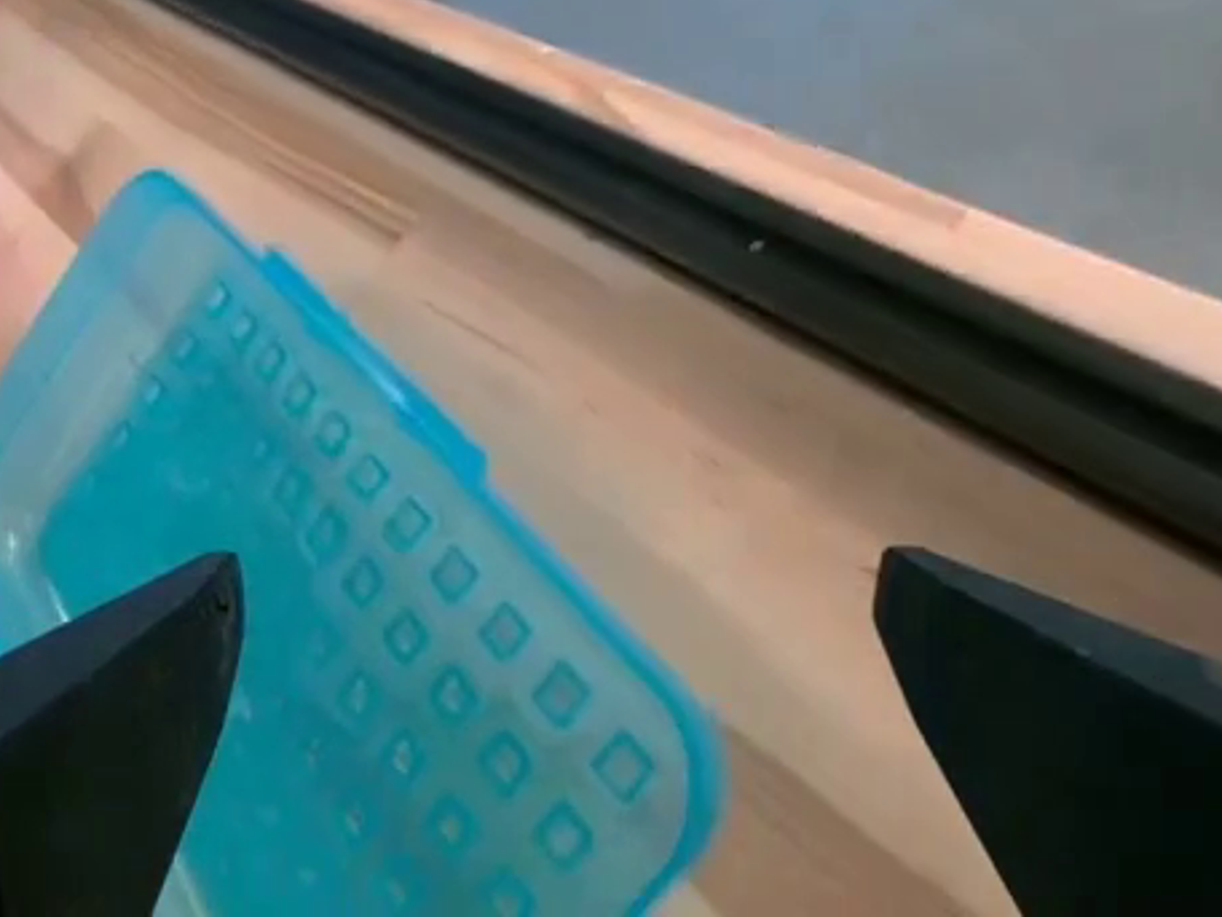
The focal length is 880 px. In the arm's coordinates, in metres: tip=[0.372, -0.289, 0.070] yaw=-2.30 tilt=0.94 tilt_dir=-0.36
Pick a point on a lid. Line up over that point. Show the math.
Lid: at (330, 652)
Spot straight below the gripper: (717, 700)
Offset right in the image ≈ -0.087 m
Offset up in the image ≈ 0.018 m
Image right, in the arm's axes = (cos(yaw), sin(yaw)) = (cos(-2.30), sin(-2.30)) = (-0.666, -0.746)
Image up, in the arm's axes = (-sin(yaw), cos(yaw)) = (0.746, -0.666)
Move = offset right × image right + offset up × image up = -0.087 × (-0.666, -0.746) + 0.018 × (0.746, -0.666) = (0.071, 0.053) m
New position = tip + move = (0.372, -0.289) + (0.071, 0.053) = (0.443, -0.236) m
Length of the move = √(0.071² + 0.053²) = 0.089 m
Already lined up (within 0.02 m)? 0.089 ≥ 0.02, so no
